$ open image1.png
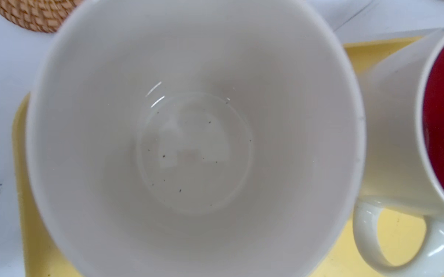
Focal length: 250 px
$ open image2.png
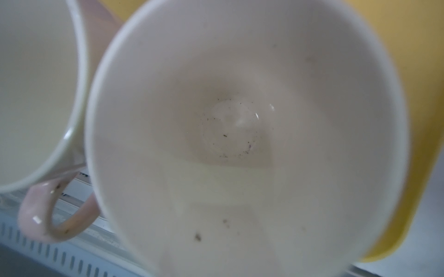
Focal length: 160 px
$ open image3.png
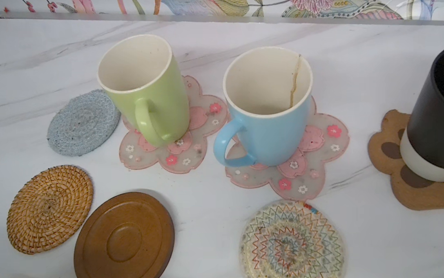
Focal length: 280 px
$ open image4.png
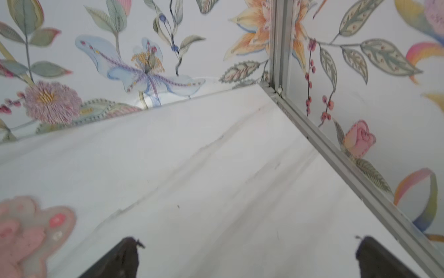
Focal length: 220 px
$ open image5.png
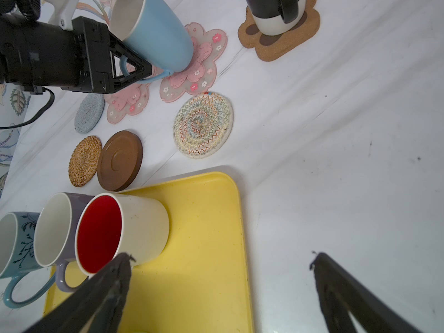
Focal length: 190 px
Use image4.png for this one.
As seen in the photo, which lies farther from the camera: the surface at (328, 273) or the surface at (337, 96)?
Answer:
surface at (337, 96)
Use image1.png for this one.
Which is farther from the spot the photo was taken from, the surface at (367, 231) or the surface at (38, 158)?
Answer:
surface at (367, 231)
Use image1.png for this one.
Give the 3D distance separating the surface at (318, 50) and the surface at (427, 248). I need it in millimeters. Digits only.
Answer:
98
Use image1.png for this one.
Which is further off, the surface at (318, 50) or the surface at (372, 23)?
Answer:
surface at (372, 23)
